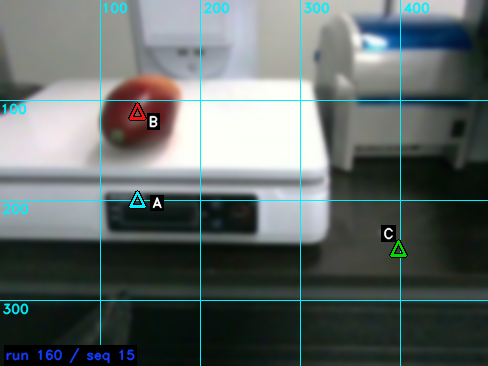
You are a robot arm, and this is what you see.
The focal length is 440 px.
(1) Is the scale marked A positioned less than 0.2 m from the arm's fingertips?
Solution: No
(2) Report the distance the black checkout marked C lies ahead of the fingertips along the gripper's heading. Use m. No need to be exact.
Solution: 0.27 m
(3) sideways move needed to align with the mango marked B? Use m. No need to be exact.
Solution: Left by 0.12 m
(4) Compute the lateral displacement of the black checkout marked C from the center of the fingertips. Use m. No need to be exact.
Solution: Right by 0.12 m
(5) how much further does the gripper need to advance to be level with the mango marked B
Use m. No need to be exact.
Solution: 0.28 m
